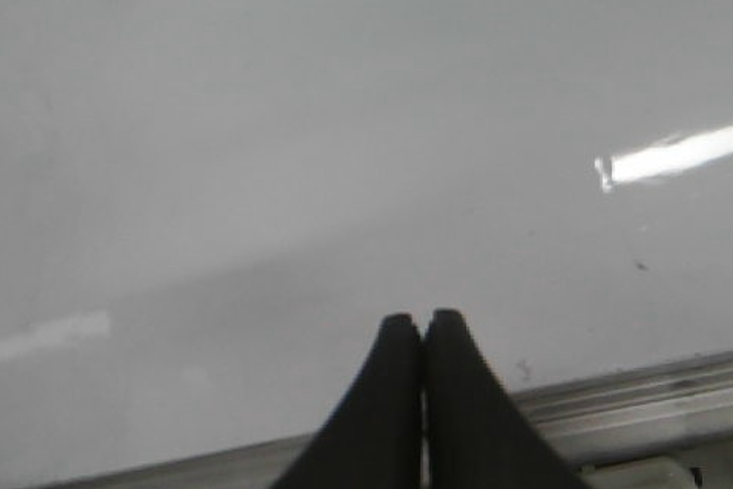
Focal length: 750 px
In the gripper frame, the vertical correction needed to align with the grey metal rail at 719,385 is 44 mm down.
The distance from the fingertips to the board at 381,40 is 98 mm.
